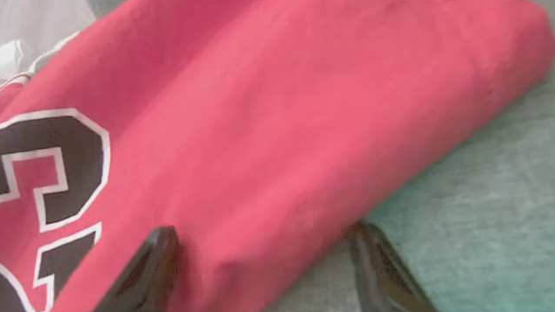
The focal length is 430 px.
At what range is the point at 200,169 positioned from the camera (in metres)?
0.12

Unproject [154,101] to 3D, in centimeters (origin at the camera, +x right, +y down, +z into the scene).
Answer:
(-4.4, -1.9, 15.5)

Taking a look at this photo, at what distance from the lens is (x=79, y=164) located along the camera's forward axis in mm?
148

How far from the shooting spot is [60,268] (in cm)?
12.9

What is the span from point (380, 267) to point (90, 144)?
4.36 inches

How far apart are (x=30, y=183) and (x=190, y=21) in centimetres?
8.0

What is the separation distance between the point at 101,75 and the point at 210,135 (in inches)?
2.27

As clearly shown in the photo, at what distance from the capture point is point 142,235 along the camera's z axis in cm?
11.7

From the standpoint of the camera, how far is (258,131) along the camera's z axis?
0.12 meters

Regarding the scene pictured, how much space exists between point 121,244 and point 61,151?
51 mm

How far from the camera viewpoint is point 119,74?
154mm

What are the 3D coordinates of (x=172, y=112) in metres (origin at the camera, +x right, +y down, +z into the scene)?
(-0.036, -0.015, 0.147)

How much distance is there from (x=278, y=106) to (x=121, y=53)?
71mm

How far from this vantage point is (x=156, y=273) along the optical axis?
9.2 cm

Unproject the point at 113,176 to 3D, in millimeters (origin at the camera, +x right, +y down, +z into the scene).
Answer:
(-56, 7, 143)

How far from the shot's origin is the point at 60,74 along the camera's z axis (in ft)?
0.50

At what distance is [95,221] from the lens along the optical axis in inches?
5.31
